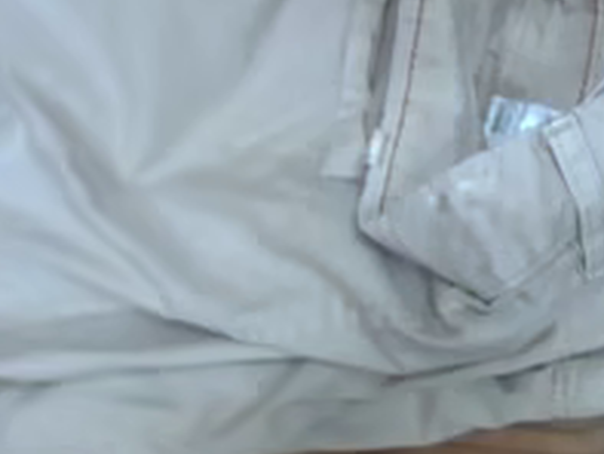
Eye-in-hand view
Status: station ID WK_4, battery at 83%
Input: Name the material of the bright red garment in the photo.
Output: The garment isn't bright red; it is a pale beige or light grey.
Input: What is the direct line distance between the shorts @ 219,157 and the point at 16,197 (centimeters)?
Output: 6.7 cm
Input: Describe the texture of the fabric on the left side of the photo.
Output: smooth with soft wrinkles
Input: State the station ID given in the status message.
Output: The station ID is WK_4.
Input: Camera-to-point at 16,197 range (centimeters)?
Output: 37.3 cm
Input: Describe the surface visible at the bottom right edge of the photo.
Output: A brown surface that looks like wood is visible there.
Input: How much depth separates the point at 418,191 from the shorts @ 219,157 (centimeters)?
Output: 7.2 cm
